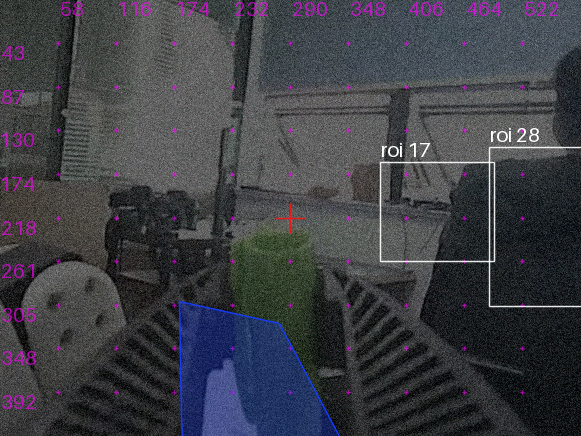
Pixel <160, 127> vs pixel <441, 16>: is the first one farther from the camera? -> yep
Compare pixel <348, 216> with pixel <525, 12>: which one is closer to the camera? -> pixel <525, 12>
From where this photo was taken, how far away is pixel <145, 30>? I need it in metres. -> ~3.00 metres
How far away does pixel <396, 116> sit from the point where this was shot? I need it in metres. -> ~2.85 metres
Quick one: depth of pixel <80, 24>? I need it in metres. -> ~2.81 metres
